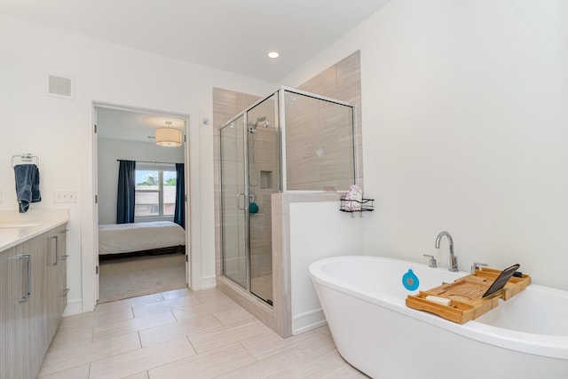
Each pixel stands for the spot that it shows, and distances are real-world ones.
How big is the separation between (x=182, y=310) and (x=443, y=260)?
7.77 feet

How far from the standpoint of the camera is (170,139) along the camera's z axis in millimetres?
4602

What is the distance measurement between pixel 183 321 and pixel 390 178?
222 cm

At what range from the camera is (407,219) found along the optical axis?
89.6 inches

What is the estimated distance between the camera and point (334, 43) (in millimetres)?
2953

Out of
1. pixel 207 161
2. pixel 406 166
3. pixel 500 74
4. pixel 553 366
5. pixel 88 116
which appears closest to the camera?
pixel 553 366

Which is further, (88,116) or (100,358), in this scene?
(88,116)

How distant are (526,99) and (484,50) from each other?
445 millimetres

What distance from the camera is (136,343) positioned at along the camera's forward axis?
2072 millimetres

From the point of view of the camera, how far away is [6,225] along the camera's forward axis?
2.26 metres

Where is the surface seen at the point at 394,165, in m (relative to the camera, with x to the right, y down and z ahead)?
(0.95, -0.21, 2.36)

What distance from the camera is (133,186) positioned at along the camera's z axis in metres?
6.94

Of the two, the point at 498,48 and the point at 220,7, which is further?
the point at 220,7

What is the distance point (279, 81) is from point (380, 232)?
2.56 metres

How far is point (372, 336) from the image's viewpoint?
152 cm

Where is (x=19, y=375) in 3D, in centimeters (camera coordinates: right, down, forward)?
(-123, 86, 127)

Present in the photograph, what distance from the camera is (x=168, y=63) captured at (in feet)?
10.5

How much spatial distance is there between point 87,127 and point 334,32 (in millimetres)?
2644

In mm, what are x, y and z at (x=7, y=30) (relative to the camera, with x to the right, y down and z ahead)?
(-2449, -1407, 2434)

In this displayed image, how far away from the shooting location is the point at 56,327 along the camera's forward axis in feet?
6.98

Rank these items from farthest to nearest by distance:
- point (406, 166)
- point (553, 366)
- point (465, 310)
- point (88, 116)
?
point (88, 116), point (406, 166), point (465, 310), point (553, 366)

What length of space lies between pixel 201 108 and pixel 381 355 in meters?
3.10

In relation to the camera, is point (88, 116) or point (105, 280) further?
point (105, 280)
